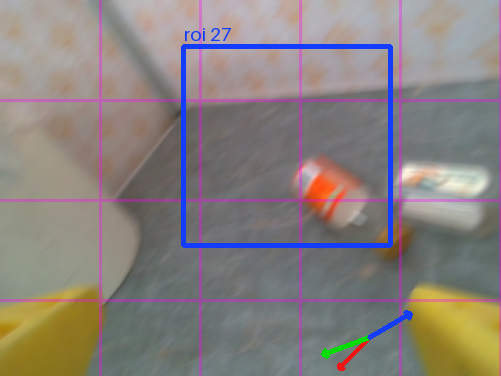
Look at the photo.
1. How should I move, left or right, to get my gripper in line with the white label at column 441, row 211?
right
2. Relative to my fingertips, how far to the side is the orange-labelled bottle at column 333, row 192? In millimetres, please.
right by 92 millimetres
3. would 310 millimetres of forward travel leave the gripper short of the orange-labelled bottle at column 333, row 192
no
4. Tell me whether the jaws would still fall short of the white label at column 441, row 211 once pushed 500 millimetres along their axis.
no
